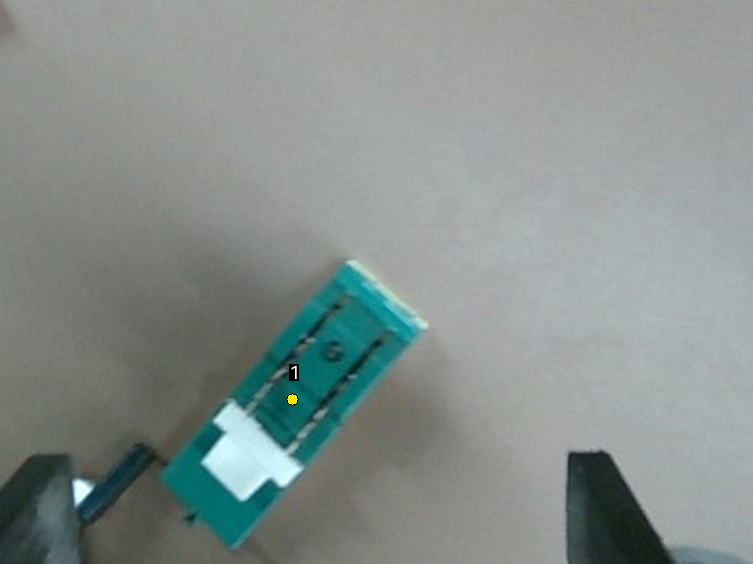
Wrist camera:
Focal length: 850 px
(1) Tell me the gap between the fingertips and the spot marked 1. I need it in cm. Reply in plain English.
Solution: Looks like 18.2 cm.
